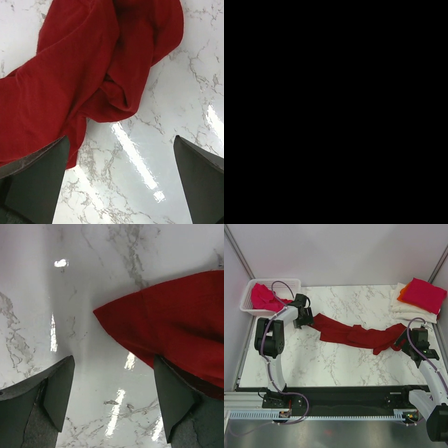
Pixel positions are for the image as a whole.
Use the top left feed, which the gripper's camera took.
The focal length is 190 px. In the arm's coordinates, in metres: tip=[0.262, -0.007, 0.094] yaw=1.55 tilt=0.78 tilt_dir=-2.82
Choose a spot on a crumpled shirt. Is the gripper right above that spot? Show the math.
Crumpled shirt: at (90, 72)
Going straight down, the gripper lands at: (143, 123)
Gap right in the picture ~ -0.043 m
Gap up in the picture ~ 0.058 m
Picture right, in the arm's axes = (cos(yaw), sin(yaw)) = (cos(1.55), sin(1.55)) = (0.021, 1.000)
Picture up, in the arm's axes = (-sin(yaw), cos(yaw)) = (-1.000, 0.021)
Move = gap right * picture right + gap up * picture up = -0.043 * (0.021, 1.000) + 0.058 * (-1.000, 0.021) = (-0.059, -0.042) m
Goal = tip + move = (0.262, -0.007) + (-0.059, -0.042) = (0.203, -0.049) m
Distance to move = sqrt((-0.059)**2 + (-0.042)**2) = 0.072 m
Lined up (within 0.02 m)? 0.072 >= 0.02, so no
